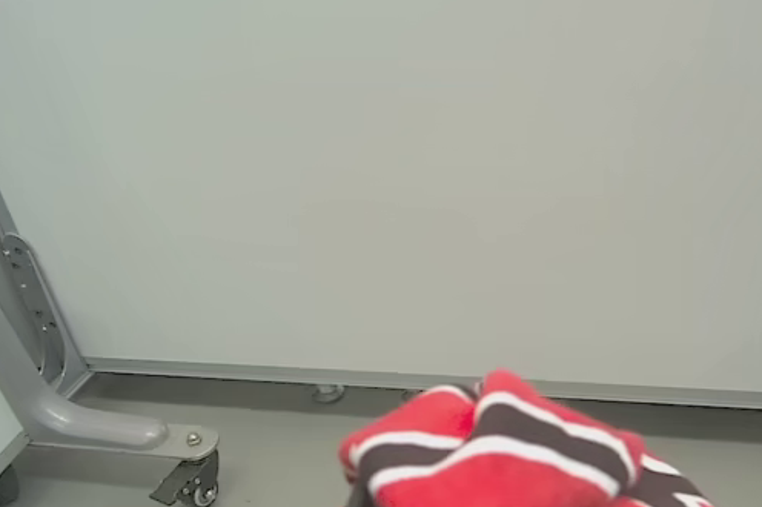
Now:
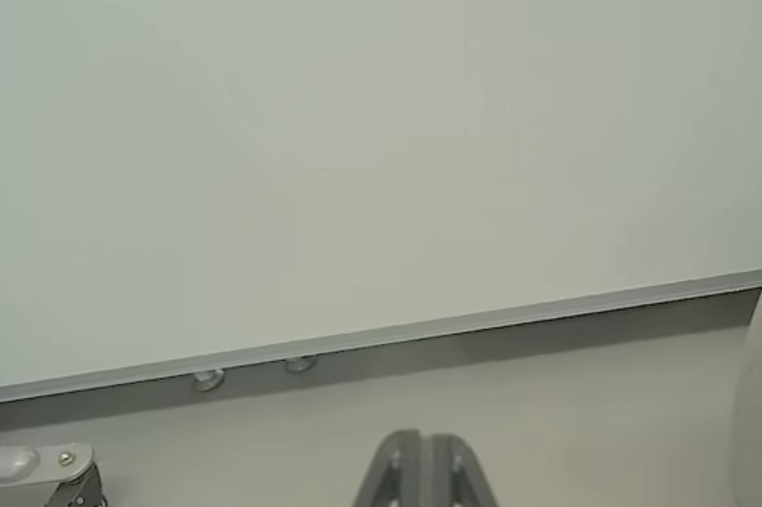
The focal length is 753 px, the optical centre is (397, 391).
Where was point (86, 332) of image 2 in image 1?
[232, 326]
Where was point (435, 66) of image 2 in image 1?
[625, 148]
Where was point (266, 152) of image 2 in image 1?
[445, 196]
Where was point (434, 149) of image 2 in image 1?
[604, 223]
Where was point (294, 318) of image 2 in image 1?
[428, 353]
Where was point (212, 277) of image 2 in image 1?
[362, 299]
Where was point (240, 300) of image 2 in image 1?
[382, 326]
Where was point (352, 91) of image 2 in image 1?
[541, 156]
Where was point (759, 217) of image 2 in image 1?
out of view
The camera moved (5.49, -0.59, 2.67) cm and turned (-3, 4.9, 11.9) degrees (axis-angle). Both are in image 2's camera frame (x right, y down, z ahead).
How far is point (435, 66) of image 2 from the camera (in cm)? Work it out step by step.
Match in image 1: (625, 148)
Lens distortion: small
Corrected for the turn = (625, 148) rotated by (3, -4.9, -11.9) degrees = (502, 74)
Shift in x = 502 - 435 = 67 px
Pixels from centre = 502 - 397 = 105 px
Depth = (focal length * move right - pixels from centre * move ahead) / shift = (753 * 5.49 - 105 * 2.67) / 67 = (4133.97 - 280.35) / 67 = 3853.62 / 67 = 57.5 cm
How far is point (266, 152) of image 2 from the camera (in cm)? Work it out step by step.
Match in image 1: (445, 196)
Lens distortion: small
Corrected for the turn = (445, 196) rotated by (3, -4.9, -11.9) degrees = (335, 154)
Shift in x = 335 - 266 = 69 px
Pixels from centre = 335 - 397 = -62 px
Depth = (focal length * move right - pixels from centre * move ahead) / shift = (753 * 5.49 - (-62) * 2.67) / 69 = (4133.97 - (-165.54)) / 69 = 4299.51 / 69 = 62.3 cm
